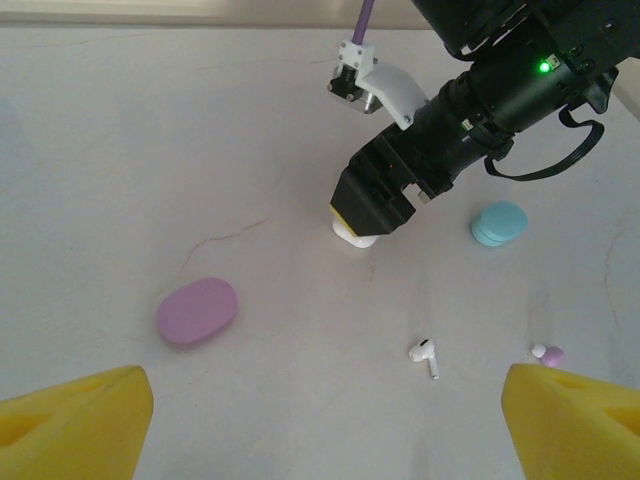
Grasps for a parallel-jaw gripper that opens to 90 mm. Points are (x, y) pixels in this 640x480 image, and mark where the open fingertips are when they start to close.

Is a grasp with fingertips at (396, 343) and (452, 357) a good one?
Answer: No

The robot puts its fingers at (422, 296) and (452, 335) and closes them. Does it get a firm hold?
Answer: No

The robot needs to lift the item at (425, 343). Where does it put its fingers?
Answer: [[410, 333], [432, 371]]

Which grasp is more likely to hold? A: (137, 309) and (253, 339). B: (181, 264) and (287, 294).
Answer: A

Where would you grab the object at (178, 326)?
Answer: [[178, 284], [219, 351]]

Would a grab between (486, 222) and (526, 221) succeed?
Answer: No

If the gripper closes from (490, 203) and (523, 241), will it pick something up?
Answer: Yes

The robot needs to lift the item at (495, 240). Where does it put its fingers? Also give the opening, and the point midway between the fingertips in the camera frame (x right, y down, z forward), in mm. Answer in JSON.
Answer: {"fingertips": [[476, 206], [512, 252]], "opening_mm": 62, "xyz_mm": [185, -11, 416]}

